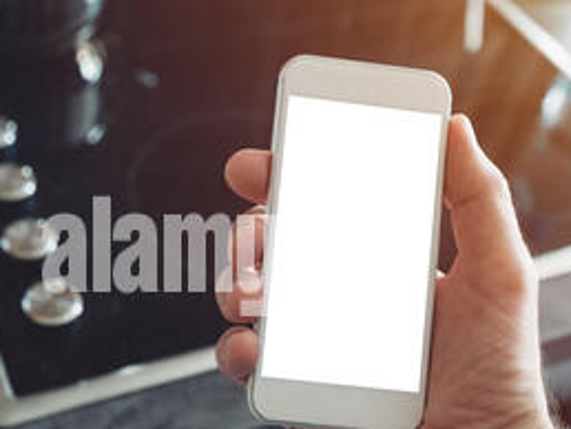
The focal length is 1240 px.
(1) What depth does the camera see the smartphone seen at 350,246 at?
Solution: 466mm from the camera.
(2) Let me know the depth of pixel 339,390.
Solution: 454mm from the camera.
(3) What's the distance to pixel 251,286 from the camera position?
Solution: Close to 472mm.
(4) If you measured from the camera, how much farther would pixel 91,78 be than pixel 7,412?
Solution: 155mm farther.
